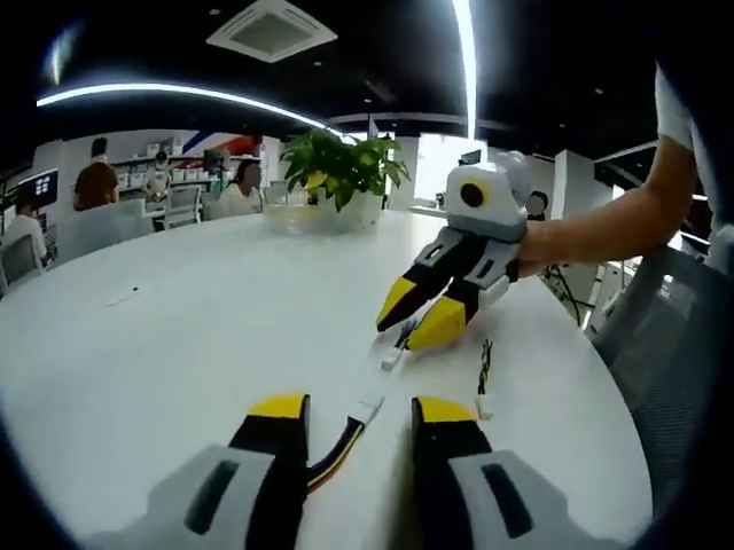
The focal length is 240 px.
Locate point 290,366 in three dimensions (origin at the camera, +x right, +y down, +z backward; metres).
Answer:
(-0.053, 0.059, -0.162)

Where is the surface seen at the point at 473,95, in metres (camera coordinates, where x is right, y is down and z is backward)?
(1.528, -2.662, -2.365)

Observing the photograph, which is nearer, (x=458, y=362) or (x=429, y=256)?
(x=458, y=362)

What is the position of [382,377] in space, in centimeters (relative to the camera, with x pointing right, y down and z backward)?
(1.3, 6.5, -16.1)

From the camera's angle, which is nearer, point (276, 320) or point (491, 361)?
point (491, 361)

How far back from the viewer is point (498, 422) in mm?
119

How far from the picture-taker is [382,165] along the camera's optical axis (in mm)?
644

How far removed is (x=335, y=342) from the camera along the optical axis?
0.645ft

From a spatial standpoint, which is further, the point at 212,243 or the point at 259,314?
the point at 212,243

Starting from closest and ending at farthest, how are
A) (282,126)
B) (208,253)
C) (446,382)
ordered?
(446,382)
(208,253)
(282,126)

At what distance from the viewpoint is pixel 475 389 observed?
0.491 ft

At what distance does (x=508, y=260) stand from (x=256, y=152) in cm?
696.8

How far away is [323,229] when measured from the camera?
674 millimetres

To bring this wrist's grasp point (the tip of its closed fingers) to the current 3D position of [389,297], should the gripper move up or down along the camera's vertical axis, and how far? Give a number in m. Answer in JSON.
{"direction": "up", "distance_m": 0.040}

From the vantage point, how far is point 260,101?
3293 millimetres

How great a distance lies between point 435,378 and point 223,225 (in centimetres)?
88.4

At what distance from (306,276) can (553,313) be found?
0.369 meters

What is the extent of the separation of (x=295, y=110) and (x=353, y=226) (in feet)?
17.706

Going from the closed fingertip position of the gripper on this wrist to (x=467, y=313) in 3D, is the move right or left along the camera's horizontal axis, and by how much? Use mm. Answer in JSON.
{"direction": "right", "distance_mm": 79}

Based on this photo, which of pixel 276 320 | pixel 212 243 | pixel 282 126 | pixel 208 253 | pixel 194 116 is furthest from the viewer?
pixel 282 126

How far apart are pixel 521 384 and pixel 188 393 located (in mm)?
241

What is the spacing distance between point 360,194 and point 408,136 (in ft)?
18.150

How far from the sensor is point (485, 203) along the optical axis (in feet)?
0.589

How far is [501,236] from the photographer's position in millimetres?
188

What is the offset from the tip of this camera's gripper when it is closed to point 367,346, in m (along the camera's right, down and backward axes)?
(0.005, 0.000, -0.070)

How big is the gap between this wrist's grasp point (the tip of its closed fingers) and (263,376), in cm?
7.2

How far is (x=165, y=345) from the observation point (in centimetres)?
15.1
